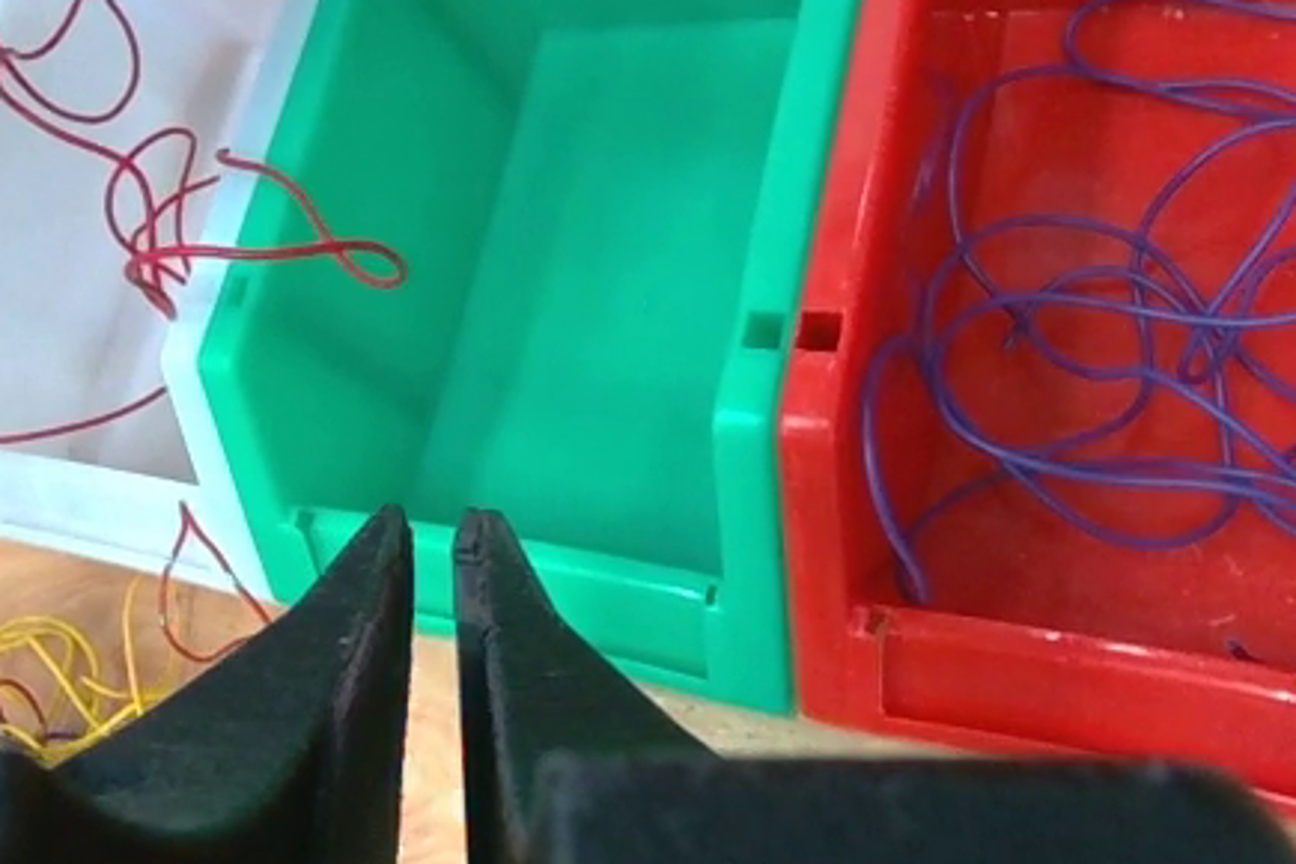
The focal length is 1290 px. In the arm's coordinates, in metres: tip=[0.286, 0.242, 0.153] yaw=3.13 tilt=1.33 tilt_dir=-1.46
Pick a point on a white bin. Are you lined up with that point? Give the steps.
White bin: at (16, 341)
Going straight down, the gripper lands at: (760, 732)
Error right in the picture ≈ -0.194 m
Error up in the picture ≈ 0.116 m
Picture right, in the arm's axes = (cos(yaw), sin(yaw)) = (cos(3.13), sin(3.13)) = (-1.000, 0.012)
Picture up, in the arm's axes = (-sin(yaw), cos(yaw)) = (-0.012, -1.000)
Move = error right · picture right + error up · picture up = -0.194 · (-1.000, 0.012) + 0.116 · (-0.012, -1.000) = (0.193, -0.118) m
New position = tip + move = (0.286, 0.242) + (0.193, -0.118) = (0.479, 0.124) m
Distance to move = √(0.193² + (-0.118)²) = 0.226 m
Lined up (within 0.02 m)? 0.226 ≥ 0.02, so no
